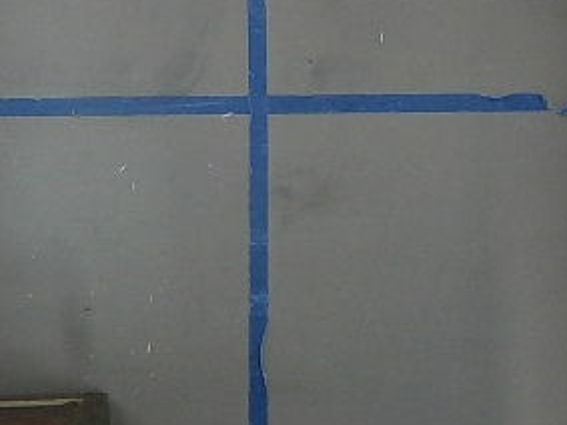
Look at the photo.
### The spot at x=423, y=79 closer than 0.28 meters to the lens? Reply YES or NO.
NO

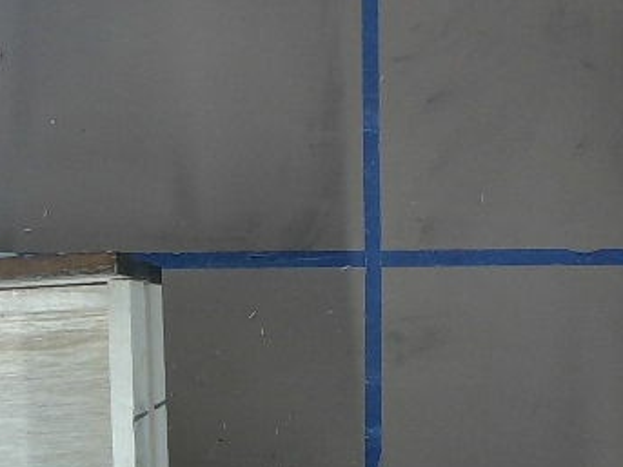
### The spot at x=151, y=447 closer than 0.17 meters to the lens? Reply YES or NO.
NO

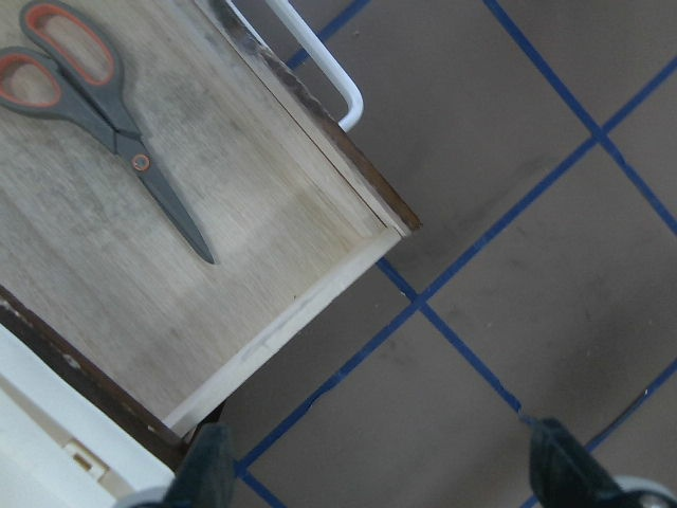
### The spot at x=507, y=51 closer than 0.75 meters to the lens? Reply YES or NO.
YES

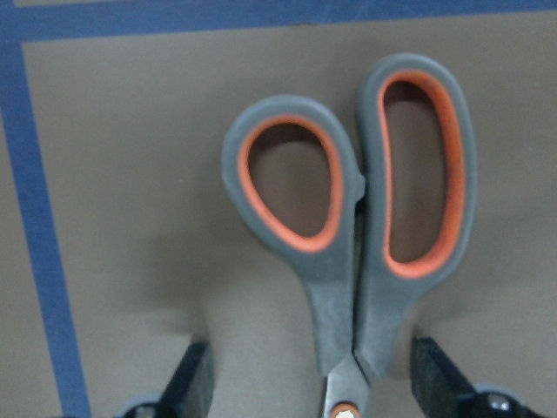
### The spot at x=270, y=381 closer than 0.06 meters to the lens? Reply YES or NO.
NO

